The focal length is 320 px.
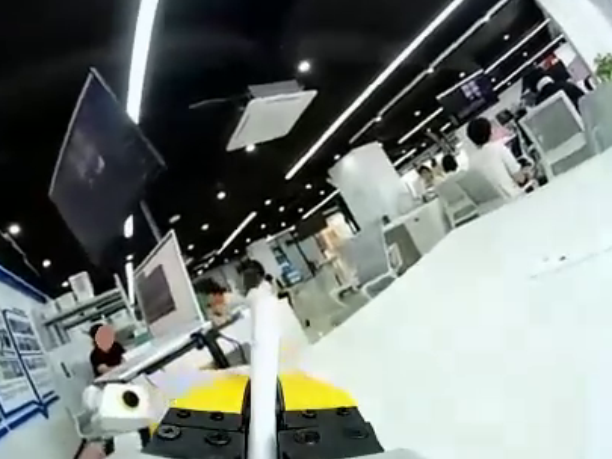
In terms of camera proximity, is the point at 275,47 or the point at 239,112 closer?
the point at 275,47

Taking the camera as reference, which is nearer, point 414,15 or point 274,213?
point 414,15

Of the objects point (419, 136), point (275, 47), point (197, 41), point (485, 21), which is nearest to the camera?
point (197, 41)

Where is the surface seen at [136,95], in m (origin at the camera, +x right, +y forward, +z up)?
(-1.190, 1.920, 0.985)

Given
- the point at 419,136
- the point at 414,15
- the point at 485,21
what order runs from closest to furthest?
1. the point at 414,15
2. the point at 485,21
3. the point at 419,136

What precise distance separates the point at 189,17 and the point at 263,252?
12.754 ft

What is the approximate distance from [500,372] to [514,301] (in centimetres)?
13.8

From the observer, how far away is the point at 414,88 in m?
5.002

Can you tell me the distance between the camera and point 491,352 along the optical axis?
263 mm

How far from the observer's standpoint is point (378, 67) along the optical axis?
155.60 inches

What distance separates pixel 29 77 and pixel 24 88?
0.104 m

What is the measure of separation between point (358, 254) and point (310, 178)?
10.568 feet

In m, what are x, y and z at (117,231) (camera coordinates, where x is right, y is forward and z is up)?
(-0.529, 0.786, -0.005)

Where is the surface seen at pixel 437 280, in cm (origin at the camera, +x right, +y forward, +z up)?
(28.3, 63.6, -10.5)

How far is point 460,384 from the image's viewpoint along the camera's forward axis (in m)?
0.247

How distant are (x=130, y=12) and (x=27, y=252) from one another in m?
3.568

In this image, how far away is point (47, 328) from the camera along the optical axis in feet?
11.264

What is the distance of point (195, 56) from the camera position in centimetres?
235.4

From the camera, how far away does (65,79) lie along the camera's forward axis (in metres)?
1.685

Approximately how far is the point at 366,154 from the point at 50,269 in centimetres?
620.2

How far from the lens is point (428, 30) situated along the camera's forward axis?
10.351ft

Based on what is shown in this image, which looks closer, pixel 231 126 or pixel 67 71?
pixel 67 71

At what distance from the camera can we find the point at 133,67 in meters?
1.663
